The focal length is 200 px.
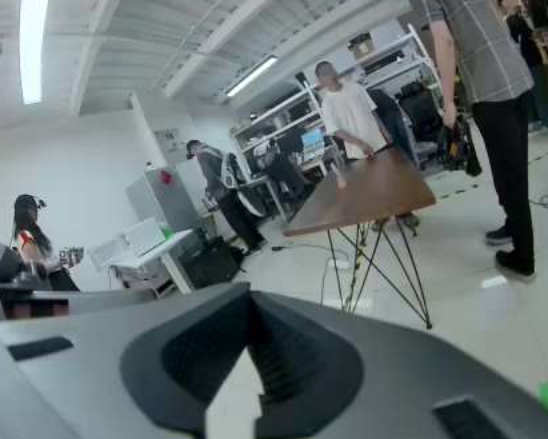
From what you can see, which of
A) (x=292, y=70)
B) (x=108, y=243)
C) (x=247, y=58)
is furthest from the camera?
(x=292, y=70)

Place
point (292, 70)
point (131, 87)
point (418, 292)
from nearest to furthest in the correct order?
1. point (418, 292)
2. point (131, 87)
3. point (292, 70)

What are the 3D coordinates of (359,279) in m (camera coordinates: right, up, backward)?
(0.640, -0.462, -1.499)

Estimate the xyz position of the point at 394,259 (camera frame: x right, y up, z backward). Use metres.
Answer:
(0.925, -0.333, -1.493)

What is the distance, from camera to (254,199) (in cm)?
254.9

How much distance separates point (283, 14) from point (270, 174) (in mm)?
2511

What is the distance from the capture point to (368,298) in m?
1.294

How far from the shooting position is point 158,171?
2152 mm

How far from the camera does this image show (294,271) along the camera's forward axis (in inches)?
77.91

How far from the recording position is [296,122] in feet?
11.412

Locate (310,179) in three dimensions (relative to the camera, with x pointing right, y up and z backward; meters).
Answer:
(0.520, 0.559, -2.829)

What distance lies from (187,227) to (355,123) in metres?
2.187

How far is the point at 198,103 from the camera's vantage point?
11.599 feet

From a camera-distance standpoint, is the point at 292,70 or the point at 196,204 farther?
the point at 292,70

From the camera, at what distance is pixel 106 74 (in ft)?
5.299

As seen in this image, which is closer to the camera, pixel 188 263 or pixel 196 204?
pixel 188 263

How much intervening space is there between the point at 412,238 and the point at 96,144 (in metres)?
3.755

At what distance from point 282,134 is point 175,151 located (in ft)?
6.910

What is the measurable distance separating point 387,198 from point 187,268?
6.777 feet

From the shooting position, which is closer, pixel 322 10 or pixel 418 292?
pixel 418 292

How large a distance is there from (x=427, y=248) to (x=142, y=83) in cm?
402.3

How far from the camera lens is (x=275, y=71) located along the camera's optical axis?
3.658m

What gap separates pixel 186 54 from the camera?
6.914 feet
